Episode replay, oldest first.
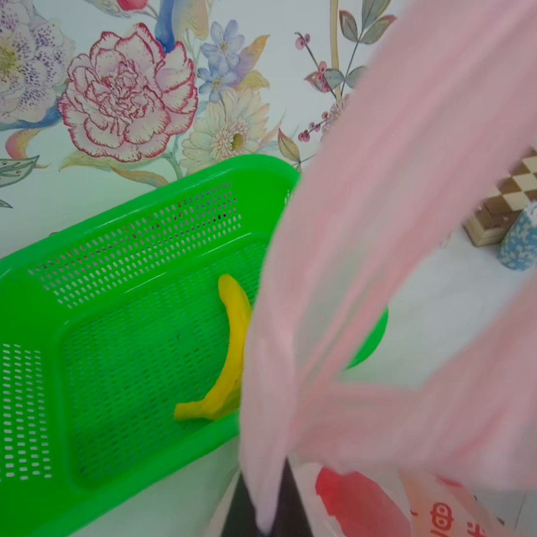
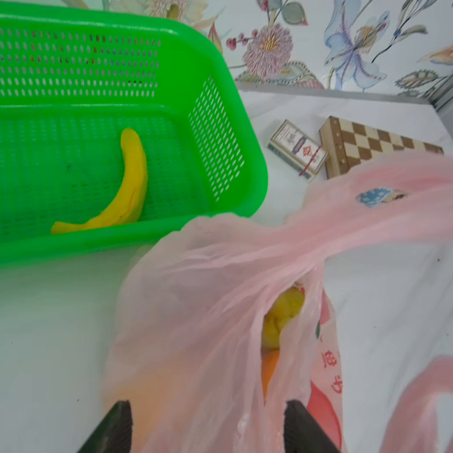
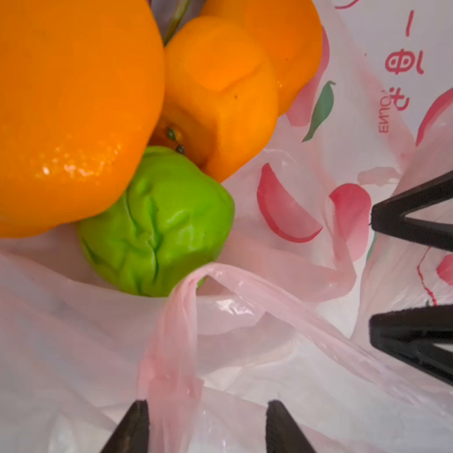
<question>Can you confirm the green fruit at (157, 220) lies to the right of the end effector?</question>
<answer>no</answer>
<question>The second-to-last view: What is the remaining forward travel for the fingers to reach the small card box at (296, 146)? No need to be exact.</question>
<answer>41 centimeters in the pointing direction.</answer>
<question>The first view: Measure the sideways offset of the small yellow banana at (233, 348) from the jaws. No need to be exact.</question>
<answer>About 3 centimeters left, I think.</answer>
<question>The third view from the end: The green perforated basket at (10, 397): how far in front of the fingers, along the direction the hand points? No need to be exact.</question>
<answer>Approx. 17 centimeters.</answer>
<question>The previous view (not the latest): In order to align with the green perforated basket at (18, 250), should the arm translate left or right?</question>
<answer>Pretty sure it's left.</answer>
